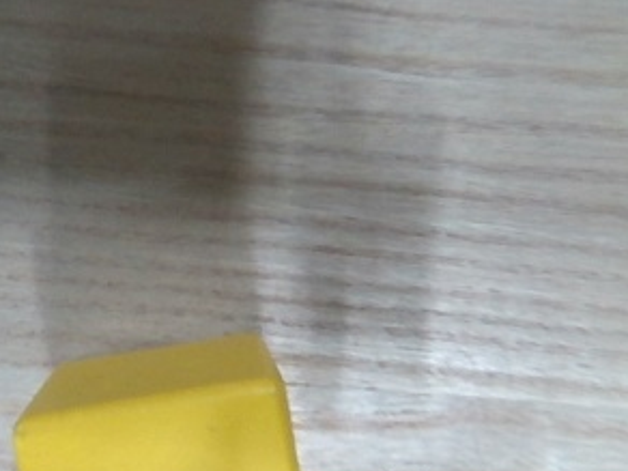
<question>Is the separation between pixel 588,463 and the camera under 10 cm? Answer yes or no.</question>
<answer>No</answer>
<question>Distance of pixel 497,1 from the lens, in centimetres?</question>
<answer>I'd say 20.3 cm.</answer>
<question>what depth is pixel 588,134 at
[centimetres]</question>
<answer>Looks like 20.7 cm.</answer>
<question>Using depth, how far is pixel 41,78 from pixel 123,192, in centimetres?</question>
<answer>Around 3.3 cm, point to point.</answer>
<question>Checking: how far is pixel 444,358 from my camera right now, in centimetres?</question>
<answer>Roughly 20.4 cm from the viewpoint.</answer>
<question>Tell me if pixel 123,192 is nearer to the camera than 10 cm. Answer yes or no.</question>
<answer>No</answer>
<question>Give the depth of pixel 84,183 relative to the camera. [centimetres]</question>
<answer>Pixel 84,183 sits about 19.0 cm away.</answer>
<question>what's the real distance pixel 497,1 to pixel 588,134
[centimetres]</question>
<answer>About 3.8 cm apart.</answer>
